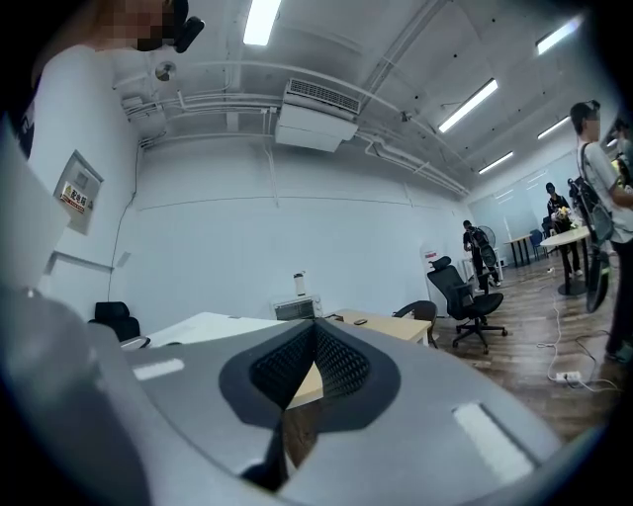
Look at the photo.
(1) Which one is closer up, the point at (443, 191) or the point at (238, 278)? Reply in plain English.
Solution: Looking at the point at (443, 191) and the point at (238, 278), what sits nearer the lens is the point at (238, 278).
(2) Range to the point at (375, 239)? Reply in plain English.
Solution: In camera coordinates, the point at (375, 239) has a depth of 2.06 m.
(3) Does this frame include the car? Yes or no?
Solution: no
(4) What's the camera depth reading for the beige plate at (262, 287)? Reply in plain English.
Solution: No beige plate in view, so I can't say.
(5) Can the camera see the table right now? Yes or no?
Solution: yes
